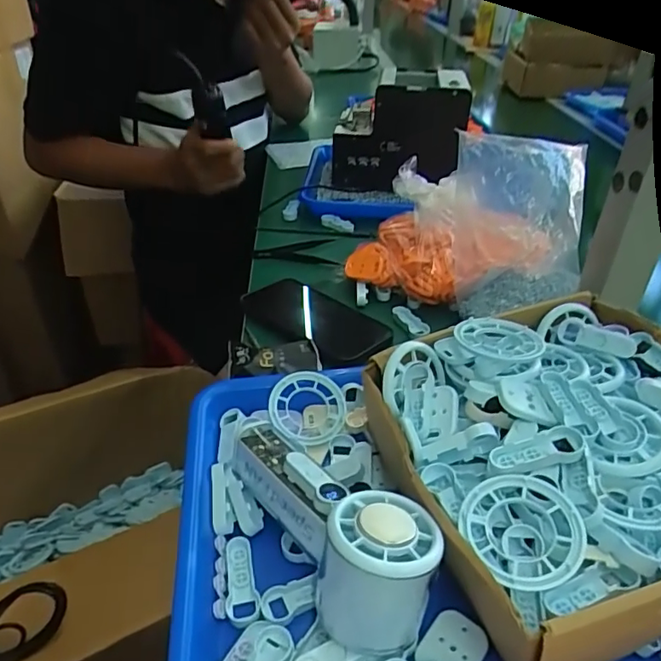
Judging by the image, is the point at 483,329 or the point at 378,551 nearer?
the point at 378,551

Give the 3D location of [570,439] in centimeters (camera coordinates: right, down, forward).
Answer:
(13.1, 6.0, 29.5)

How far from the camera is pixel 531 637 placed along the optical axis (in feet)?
0.748

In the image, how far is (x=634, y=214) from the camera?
0.395m

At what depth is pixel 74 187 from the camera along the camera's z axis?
1.177 metres

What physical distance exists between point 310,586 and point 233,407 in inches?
5.91

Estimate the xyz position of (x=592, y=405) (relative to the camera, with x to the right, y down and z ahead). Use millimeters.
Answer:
(152, 44, 315)

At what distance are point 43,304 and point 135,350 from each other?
24.0cm

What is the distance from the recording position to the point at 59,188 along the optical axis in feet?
3.855

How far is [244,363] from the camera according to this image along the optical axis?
43.9 centimetres

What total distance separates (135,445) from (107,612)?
1.124 feet

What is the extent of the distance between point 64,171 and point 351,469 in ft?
2.318

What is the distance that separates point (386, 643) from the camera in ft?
0.876

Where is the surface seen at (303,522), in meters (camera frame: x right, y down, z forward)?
(-0.015, 0.108, 0.304)

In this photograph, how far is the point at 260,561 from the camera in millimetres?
329

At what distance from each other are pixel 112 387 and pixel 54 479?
6.48 inches

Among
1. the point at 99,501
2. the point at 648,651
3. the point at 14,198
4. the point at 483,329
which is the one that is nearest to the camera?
the point at 648,651

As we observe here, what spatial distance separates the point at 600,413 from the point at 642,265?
17.8 centimetres

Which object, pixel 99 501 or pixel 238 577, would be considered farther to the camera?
pixel 99 501

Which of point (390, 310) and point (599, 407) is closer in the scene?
point (599, 407)

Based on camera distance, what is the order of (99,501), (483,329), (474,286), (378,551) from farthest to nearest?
1. (99,501)
2. (474,286)
3. (483,329)
4. (378,551)

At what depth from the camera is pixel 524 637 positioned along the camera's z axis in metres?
0.230

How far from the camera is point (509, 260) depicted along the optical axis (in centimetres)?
50.7
